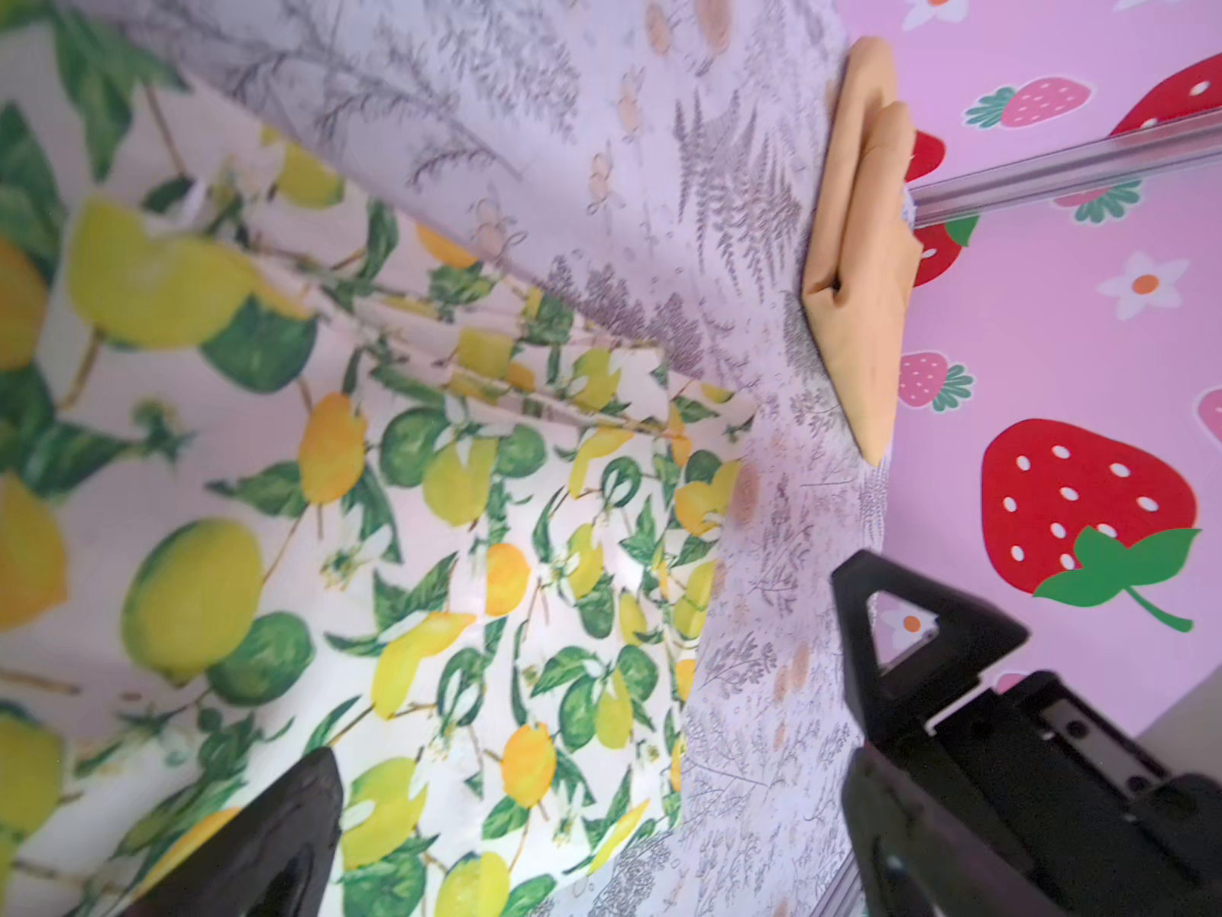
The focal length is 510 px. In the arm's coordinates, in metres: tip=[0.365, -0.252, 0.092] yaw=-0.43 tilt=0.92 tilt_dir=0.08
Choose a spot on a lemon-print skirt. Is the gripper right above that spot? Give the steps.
Lemon-print skirt: pixel (308, 498)
Going straight down, the gripper lands at: (431, 673)
Offset right in the picture: about -0.030 m
Offset up in the picture: about 0.046 m
Picture right, in the arm's axes = (cos(yaw), sin(yaw)) = (cos(-0.43), sin(-0.43)) = (0.909, -0.417)
Picture up, in the arm's axes = (-sin(yaw), cos(yaw)) = (0.417, 0.909)
Move = offset right * picture right + offset up * picture up = -0.030 * (0.909, -0.417) + 0.046 * (0.417, 0.909) = (-0.008, 0.054) m
New position = tip + move = (0.365, -0.252) + (-0.008, 0.054) = (0.357, -0.198) m
Length of the move = sqrt((-0.008)^2 + 0.054^2) = 0.055 m
Lined up (within 0.02 m)? 0.055 >= 0.02, so no
